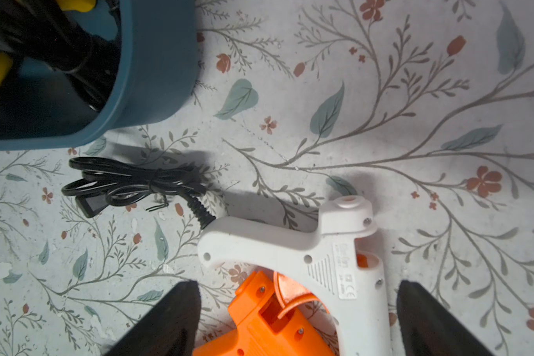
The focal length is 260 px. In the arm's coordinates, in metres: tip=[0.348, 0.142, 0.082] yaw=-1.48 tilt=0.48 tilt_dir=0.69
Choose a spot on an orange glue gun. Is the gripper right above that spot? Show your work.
Orange glue gun: pixel (261, 329)
Where the gripper would land: (324, 241)
Gap right in the picture ≈ -0.038 m
Gap up in the picture ≈ -0.058 m
Picture right, in the arm's axes = (cos(yaw), sin(yaw)) = (cos(-1.48), sin(-1.48)) = (0.091, -0.996)
Picture up, in the arm's axes = (-sin(yaw), cos(yaw)) = (0.996, 0.091)
Move = gap right · picture right + gap up · picture up = -0.038 · (0.091, -0.996) + (-0.058) · (0.996, 0.091) = (-0.061, 0.033) m
Target = tip + move = (0.348, 0.142) + (-0.061, 0.033) = (0.287, 0.175) m
Length of the move = √((-0.061)² + 0.033²) = 0.069 m
Lined up (within 0.02 m)? 0.069 ≥ 0.02, so no
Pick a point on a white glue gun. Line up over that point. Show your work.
White glue gun: pixel (291, 244)
Where the gripper would land: (324, 241)
Gap right in the picture ≈ -0.021 m
Gap up in the picture ≈ -0.006 m
Picture right, in the arm's axes = (cos(yaw), sin(yaw)) = (cos(-1.48), sin(-1.48)) = (0.091, -0.996)
Picture up, in the arm's axes = (-sin(yaw), cos(yaw)) = (0.996, 0.091)
Move = gap right · picture right + gap up · picture up = -0.021 · (0.091, -0.996) + (-0.006) · (0.996, 0.091) = (-0.008, 0.020) m
Target = tip + move = (0.348, 0.142) + (-0.008, 0.020) = (0.340, 0.162) m
Length of the move = √((-0.008)² + 0.020²) = 0.022 m
Lined up before the move (within 0.02 m)? 0.022 ≥ 0.02, so no
